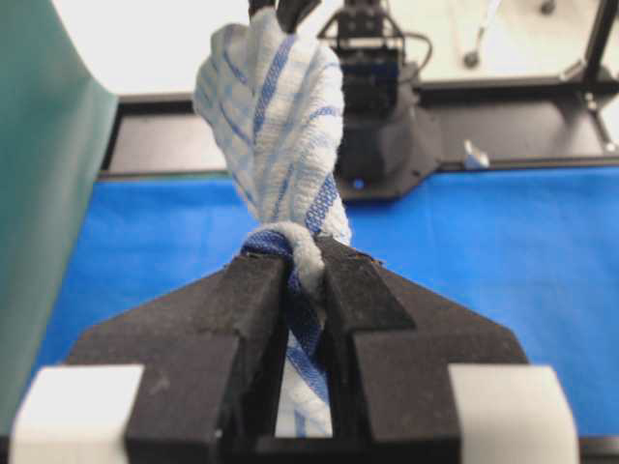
Prompt: What is the distance between the spot at pixel (452,90) and the spot at pixel (388,206), measured point to point in centimeters? A rough figure will do.
Response: 23 cm.

Prompt: Need depth of the spot at pixel (487,99) from the camera. Use centimeters. A rough figure will do.
Response: 83 cm.

Prompt: distance from the spot at pixel (456,185) to the spot at pixel (487,99) in centimeters? A rough figure will do.
Response: 18 cm.

Prompt: What's the depth to the spot at pixel (452,90) in centimeters? A rough figure will do.
Response: 82 cm.

Prompt: Let me know the depth of the spot at pixel (607,189). Use centimeters. A rough figure will do.
Response: 69 cm.

Prompt: Depth of the spot at pixel (388,206) from the viewer in centimeters? A rough figure will do.
Response: 69 cm.

Prompt: From this vantage point, how far off is the spot at pixel (110,192) in centimeters? A rough figure will do.
Response: 75 cm.

